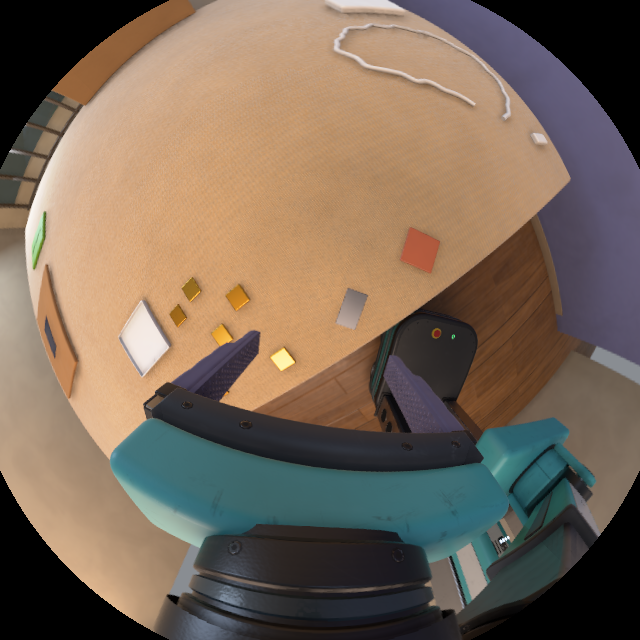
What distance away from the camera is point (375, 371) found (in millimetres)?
1077

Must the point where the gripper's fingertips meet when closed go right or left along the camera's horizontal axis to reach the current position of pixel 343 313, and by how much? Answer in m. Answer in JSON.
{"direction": "right", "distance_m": 0.039}

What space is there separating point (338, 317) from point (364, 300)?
5.7 cm

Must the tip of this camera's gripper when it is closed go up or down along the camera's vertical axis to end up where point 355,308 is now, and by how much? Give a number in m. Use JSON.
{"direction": "up", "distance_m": 0.055}

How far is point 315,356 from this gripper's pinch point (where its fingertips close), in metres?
0.210

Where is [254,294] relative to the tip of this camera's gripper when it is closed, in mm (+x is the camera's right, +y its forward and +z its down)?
(-128, 184, -83)

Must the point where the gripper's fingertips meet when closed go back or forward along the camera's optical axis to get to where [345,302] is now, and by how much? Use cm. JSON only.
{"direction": "forward", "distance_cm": 17.9}

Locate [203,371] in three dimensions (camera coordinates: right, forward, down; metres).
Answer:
(-0.067, 0.107, 0.030)

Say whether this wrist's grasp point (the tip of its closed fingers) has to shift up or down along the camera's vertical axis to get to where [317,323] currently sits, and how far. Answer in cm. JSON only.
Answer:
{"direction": "up", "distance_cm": 2.8}

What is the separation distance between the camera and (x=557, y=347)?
1.110 metres

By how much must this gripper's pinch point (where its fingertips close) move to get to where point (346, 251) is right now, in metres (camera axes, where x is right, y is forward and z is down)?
(0.044, 0.162, -0.157)

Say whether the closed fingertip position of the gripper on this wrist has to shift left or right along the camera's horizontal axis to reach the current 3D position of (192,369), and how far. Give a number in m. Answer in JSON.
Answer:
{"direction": "left", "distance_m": 0.078}

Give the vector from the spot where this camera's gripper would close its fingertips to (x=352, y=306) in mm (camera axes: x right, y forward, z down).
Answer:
(56, 180, -59)

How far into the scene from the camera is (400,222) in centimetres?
35.0

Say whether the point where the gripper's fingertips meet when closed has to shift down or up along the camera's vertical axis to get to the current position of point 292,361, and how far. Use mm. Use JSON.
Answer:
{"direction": "down", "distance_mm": 47}

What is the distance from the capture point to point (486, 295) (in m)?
1.061

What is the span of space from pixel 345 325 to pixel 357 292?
6.5cm

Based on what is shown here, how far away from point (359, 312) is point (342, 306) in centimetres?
3.4

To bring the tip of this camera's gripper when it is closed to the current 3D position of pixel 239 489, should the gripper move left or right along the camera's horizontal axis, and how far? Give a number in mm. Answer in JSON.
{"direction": "left", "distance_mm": 24}

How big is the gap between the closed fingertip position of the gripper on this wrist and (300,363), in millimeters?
221
